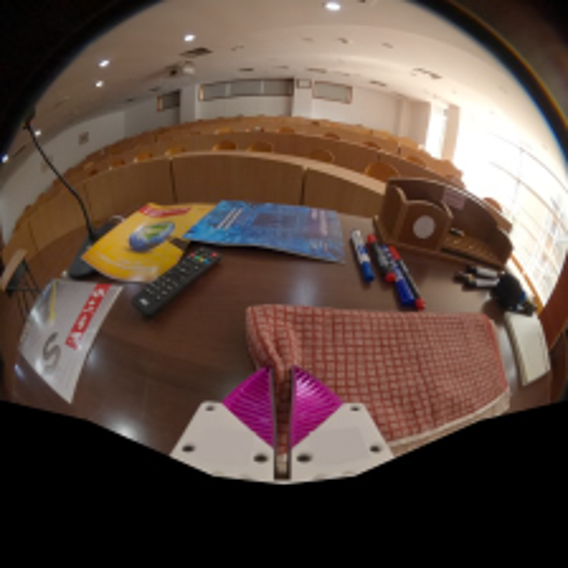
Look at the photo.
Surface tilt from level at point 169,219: 3 degrees
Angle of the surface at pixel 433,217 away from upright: 3 degrees
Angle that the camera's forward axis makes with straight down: 47 degrees
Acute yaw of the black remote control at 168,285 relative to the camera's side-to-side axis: 64 degrees
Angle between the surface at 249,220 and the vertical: 88 degrees
